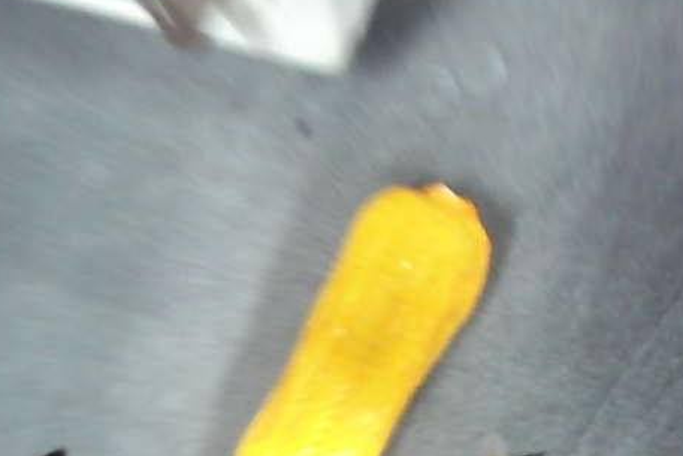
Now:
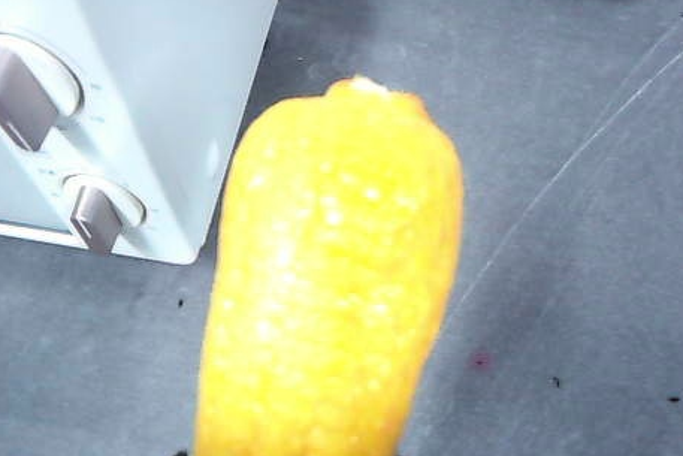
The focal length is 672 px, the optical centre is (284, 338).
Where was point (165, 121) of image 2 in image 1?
out of view
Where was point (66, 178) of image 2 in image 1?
out of view
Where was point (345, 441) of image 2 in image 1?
moved
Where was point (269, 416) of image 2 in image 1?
moved
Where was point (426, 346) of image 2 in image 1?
moved
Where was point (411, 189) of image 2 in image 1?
moved
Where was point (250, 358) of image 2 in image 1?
moved
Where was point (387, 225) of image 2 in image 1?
moved
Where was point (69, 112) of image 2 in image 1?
out of view
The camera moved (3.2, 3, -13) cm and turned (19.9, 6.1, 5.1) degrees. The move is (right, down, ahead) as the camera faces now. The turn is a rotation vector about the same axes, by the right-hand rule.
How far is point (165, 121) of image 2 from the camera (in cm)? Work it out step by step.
Match in image 1: out of view, so can't triangulate
Estimated depth ≈ 26.4 cm
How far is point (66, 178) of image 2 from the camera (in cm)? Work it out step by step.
Match in image 1: out of view, so can't triangulate
Estimated depth ≈ 28.2 cm
